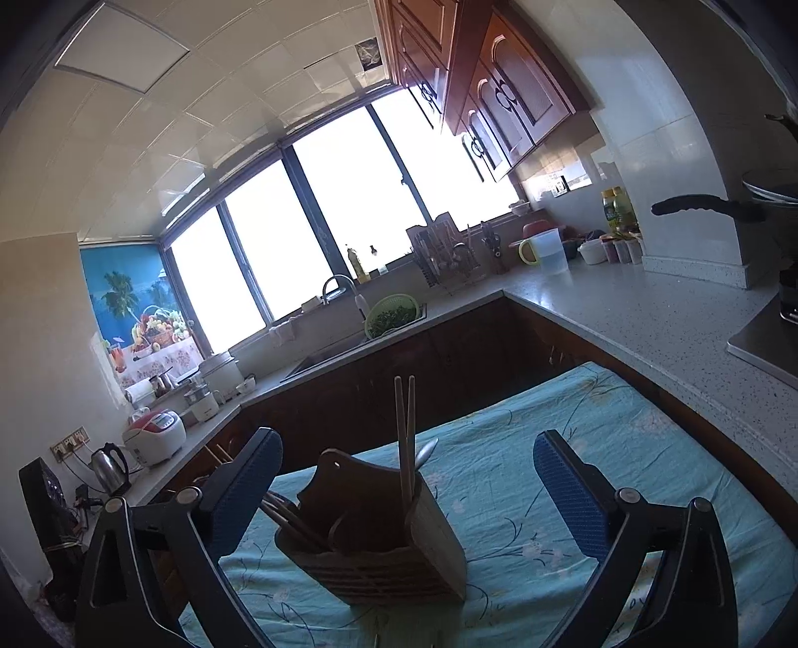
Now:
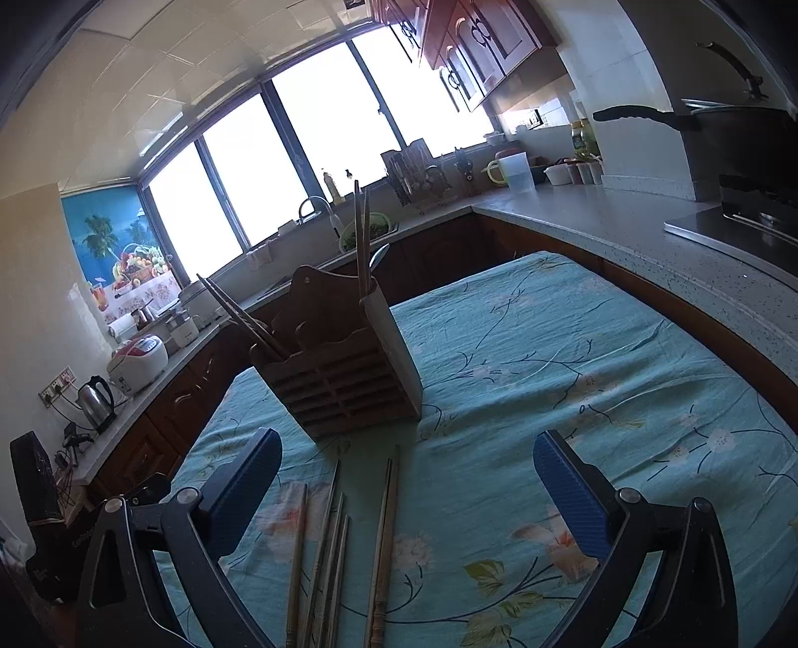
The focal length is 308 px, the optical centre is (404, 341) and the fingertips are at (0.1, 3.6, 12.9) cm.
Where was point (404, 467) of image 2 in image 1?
out of view
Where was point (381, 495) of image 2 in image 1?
out of view
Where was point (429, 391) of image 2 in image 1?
[473, 567]
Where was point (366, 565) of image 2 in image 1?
out of view
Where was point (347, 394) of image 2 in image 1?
[387, 586]
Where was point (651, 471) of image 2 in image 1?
out of view
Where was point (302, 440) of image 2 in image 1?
[335, 601]
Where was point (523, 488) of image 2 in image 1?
out of view
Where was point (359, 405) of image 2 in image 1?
[399, 593]
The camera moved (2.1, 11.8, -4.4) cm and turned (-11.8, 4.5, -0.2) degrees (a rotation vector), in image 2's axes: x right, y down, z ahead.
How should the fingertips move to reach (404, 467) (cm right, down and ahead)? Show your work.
Match in image 1: out of view, so can't triangulate
Estimated depth ~ 24.9 cm
Right of the camera ~ 0.0 cm
Down from the camera ~ 10.8 cm
Offset = (right, down, depth) - fingertips = (0.0, 10.8, 24.9) - (0.1, 3.6, 12.9) = (-0.1, 7.2, 12.0) cm
If I closed now, would that point be between the fingertips? no
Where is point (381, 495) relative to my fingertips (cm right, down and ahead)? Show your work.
Match in image 1: out of view, so can't triangulate
Estimated depth ~ 23.1 cm
Right of the camera ~ -1.9 cm
Down from the camera ~ 12.7 cm
Offset = (right, down, depth) - fingertips = (-1.9, 12.7, 23.1) - (0.1, 3.6, 12.9) = (-2.0, 9.1, 10.2) cm
If I closed now, would that point be between the fingertips? no
